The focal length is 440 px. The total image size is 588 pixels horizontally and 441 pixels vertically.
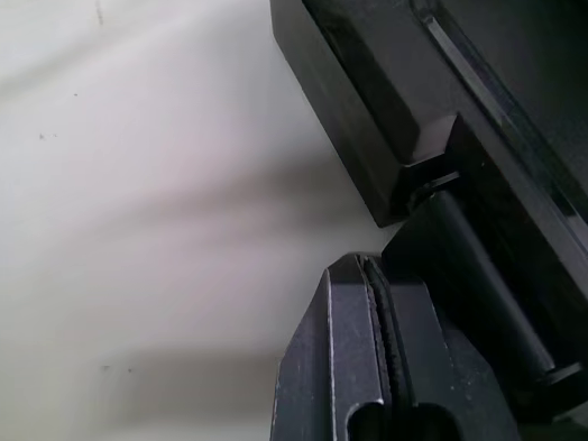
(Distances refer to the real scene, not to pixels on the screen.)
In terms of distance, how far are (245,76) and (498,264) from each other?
84 mm

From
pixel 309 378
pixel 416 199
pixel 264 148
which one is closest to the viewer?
pixel 309 378

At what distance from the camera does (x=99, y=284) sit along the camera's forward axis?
10.0 cm

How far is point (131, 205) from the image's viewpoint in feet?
0.353

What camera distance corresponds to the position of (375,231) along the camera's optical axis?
10.3cm

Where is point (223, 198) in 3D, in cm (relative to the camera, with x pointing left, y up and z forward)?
(1.7, 0.5, 10.7)

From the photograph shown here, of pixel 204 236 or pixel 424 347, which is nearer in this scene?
pixel 424 347

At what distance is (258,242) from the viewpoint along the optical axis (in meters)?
0.102

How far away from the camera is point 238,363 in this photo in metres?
0.091

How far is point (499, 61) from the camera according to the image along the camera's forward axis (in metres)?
0.077

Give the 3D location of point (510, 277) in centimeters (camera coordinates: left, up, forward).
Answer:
(-3.4, -0.9, 7.0)

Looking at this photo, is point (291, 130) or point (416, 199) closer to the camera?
point (416, 199)

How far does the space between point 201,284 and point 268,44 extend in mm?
72

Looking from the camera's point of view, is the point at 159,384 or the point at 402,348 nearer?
the point at 402,348

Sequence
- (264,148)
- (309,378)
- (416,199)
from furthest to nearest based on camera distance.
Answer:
(264,148) → (416,199) → (309,378)

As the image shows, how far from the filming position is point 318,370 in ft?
0.203

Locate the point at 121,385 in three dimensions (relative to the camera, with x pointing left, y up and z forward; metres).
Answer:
(0.036, -0.034, 0.091)

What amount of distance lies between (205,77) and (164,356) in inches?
2.95

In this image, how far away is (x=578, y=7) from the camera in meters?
0.084

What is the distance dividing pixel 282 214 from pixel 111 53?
73 millimetres

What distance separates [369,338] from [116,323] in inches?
2.34

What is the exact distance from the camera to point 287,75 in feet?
0.401

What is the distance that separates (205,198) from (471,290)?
0.064 metres
